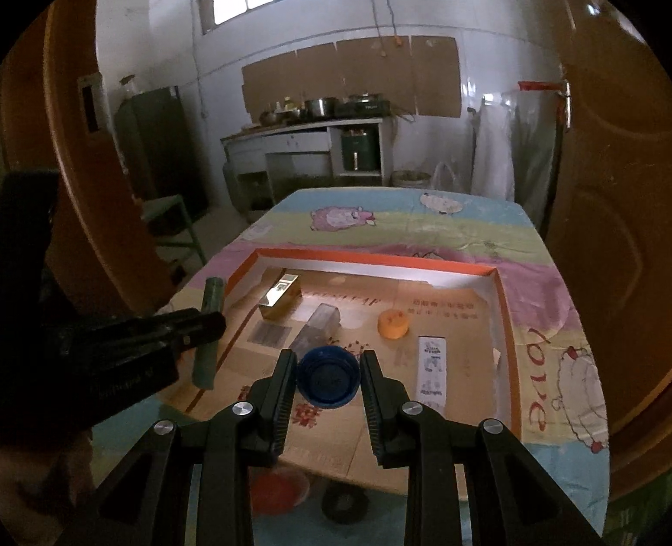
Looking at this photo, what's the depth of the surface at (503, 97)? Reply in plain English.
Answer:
Maybe 134 centimetres.
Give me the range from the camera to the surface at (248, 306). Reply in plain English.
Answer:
Roughly 30 centimetres from the viewpoint.
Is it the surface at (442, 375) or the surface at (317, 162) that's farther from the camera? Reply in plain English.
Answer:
It's the surface at (317, 162).
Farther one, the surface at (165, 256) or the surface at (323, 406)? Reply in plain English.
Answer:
It's the surface at (165, 256).
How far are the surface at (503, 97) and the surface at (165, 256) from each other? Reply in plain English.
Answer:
It comes to 280 centimetres.
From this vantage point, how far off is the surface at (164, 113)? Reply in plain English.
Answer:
It's about 183 centimetres away.
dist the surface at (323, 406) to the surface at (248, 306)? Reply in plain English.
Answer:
Best guess: 22 centimetres.
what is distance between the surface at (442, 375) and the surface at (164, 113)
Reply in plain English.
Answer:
approx 289 centimetres
